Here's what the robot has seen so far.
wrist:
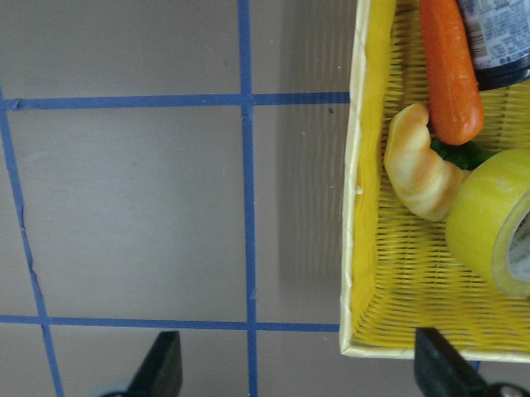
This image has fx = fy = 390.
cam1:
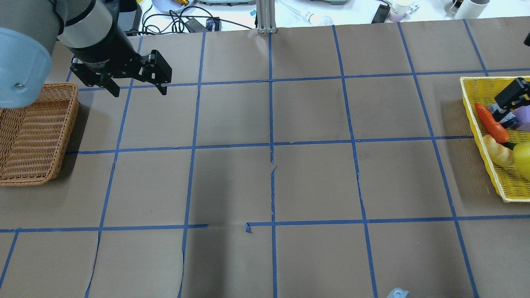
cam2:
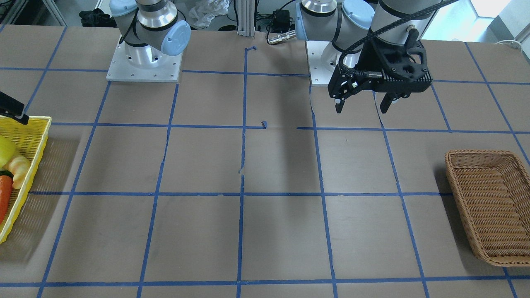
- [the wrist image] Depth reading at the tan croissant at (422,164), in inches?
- 12.5 inches
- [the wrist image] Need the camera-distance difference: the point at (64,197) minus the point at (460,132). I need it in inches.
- 3.3 inches
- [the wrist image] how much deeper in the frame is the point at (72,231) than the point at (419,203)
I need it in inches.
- 3.1 inches
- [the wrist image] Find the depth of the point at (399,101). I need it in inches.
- 13.3 inches
